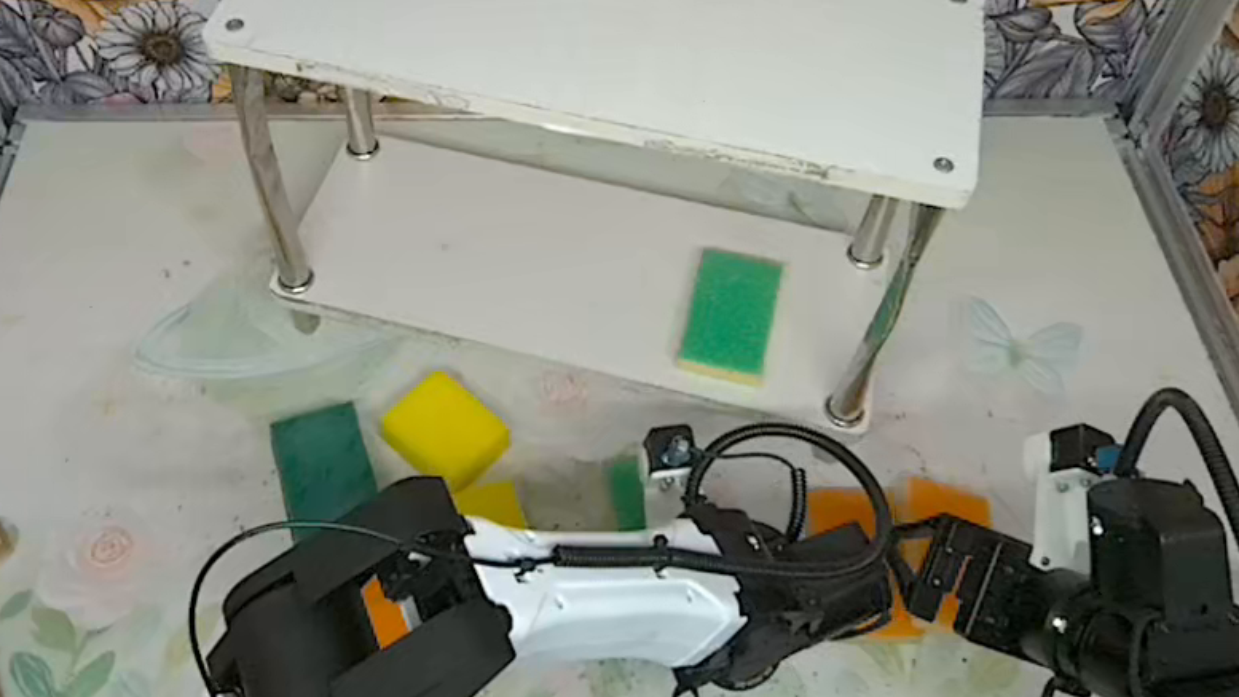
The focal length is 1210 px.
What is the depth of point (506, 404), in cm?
102.4
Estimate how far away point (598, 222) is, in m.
1.087
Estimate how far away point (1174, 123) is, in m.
1.255
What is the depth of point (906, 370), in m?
1.045
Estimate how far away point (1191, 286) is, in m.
1.151
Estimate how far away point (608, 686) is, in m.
0.871
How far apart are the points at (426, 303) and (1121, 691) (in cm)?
57.7
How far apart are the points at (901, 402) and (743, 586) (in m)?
0.433
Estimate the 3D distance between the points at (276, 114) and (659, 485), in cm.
64.9
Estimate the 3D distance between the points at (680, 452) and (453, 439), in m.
0.234
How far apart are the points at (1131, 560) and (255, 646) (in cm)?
44.8
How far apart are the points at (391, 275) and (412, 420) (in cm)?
12.4
